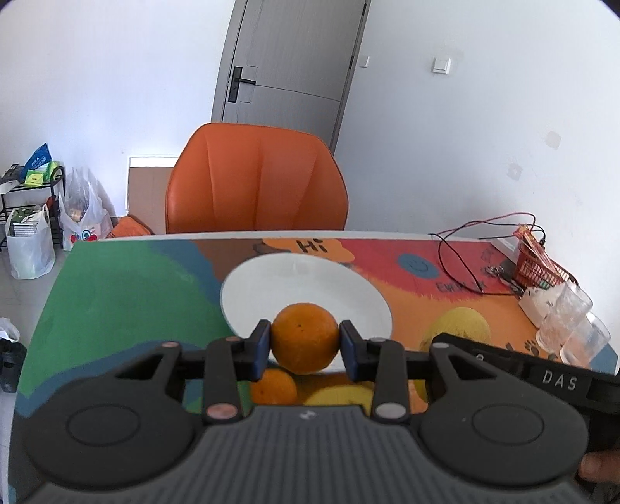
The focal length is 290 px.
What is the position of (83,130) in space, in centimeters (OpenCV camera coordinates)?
(-135.9, -78.2, 122.7)

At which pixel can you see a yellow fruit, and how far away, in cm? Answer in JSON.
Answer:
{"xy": [340, 394], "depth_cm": 21.1}

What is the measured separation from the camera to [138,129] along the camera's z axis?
4.584 ft

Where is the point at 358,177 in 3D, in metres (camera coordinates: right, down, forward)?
(0.318, -0.496, 1.707)

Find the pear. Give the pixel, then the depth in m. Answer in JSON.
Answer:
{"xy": [459, 324], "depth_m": 0.183}

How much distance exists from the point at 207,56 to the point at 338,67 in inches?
33.70

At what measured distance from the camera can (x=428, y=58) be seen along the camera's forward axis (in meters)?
1.06

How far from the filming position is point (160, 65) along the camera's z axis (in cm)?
123.2

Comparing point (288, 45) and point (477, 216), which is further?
point (288, 45)

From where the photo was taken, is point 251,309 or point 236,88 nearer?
point 251,309

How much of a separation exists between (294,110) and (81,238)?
1.55 meters

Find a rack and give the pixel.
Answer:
(57, 217)

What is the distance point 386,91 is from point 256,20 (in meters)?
0.90

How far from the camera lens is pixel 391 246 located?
1.952 ft

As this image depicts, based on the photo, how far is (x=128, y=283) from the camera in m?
0.33

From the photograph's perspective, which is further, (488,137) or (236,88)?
(236,88)

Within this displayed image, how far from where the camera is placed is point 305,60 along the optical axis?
5.027 feet

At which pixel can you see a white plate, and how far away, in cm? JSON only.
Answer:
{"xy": [294, 286], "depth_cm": 38.5}

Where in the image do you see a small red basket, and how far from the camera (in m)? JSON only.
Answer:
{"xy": [538, 268], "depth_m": 0.550}

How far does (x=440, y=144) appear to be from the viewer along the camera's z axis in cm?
110.3

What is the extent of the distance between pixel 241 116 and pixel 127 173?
792 millimetres

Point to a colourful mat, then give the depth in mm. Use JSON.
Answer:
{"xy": [116, 294], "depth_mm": 311}

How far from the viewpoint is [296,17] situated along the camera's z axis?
1.33 metres
